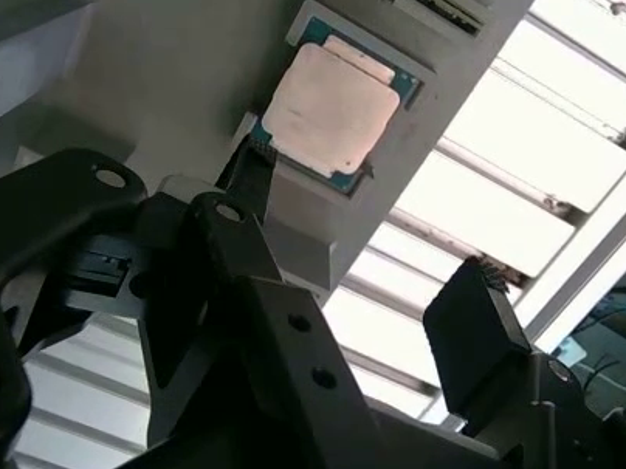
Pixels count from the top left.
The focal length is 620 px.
For the spot at pixel column 107, row 274 and the spot at pixel column 612, row 277, which is farther from the camera?
[A] the spot at pixel column 107, row 274
[B] the spot at pixel column 612, row 277
[B]
Taking depth into account, what's the distance between the spot at pixel column 426, row 36 and the spot at pixel column 563, row 429?
[A] 29 cm
[B] 18 cm
[B]
What's the depth to the spot at pixel column 563, row 429?
[A] 1 cm
[B] 5 cm
[C] 3 cm
[D] 10 cm
[D]
